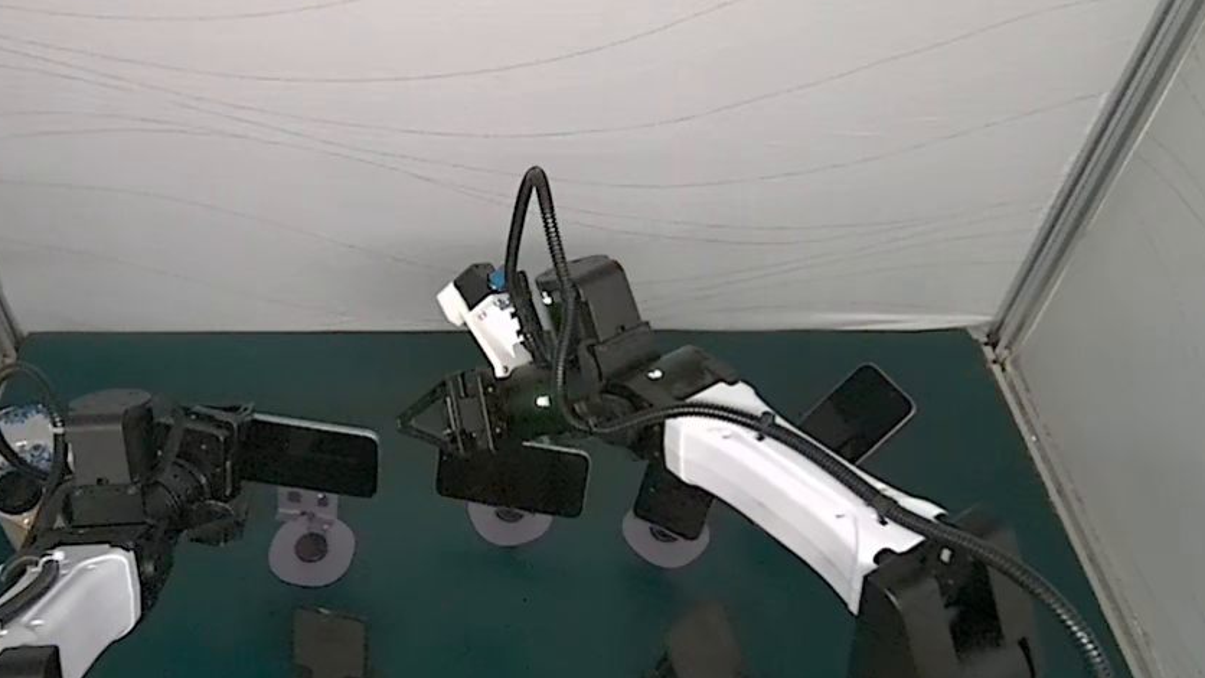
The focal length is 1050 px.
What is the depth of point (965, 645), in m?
0.59
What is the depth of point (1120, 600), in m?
1.08
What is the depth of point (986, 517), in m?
0.58
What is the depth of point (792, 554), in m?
0.65
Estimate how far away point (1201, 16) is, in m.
0.95
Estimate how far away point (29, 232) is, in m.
1.15
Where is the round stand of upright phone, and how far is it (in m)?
(662, 546), 1.049 m
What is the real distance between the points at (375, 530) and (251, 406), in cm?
21.5
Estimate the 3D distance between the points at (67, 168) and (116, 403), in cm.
45.5
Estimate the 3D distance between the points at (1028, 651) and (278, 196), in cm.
82.2
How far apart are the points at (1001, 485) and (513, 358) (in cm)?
61.1
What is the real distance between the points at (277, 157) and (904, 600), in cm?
77.5
